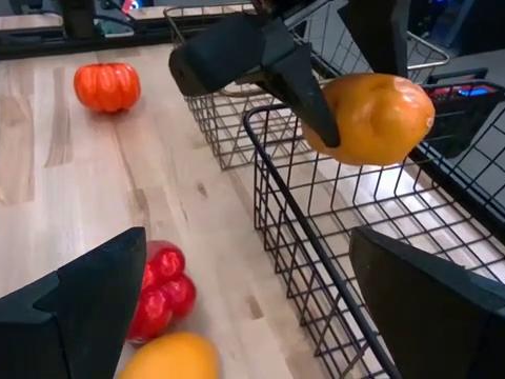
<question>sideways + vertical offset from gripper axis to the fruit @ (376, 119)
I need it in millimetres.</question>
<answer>right: 79 mm; up: 22 mm</answer>
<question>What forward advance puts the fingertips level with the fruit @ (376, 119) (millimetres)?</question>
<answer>109 mm</answer>
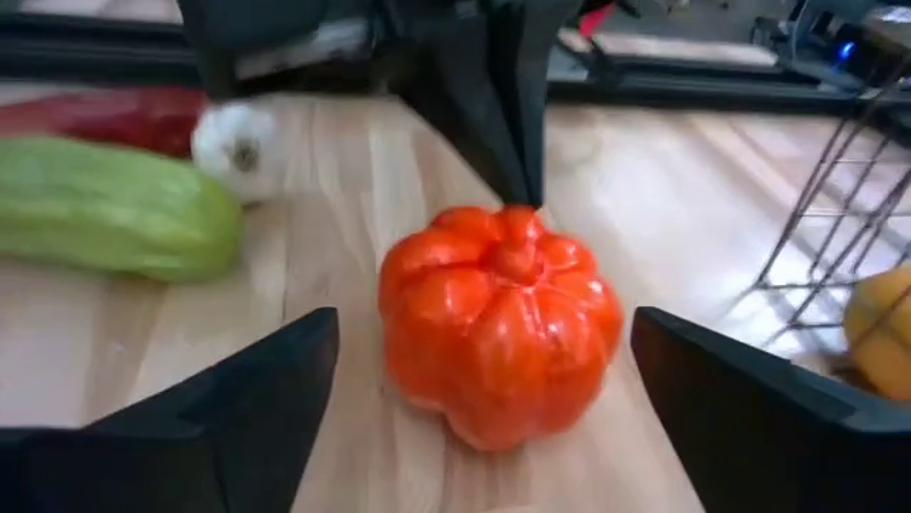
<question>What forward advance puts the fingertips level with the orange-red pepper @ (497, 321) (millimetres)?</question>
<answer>17 mm</answer>
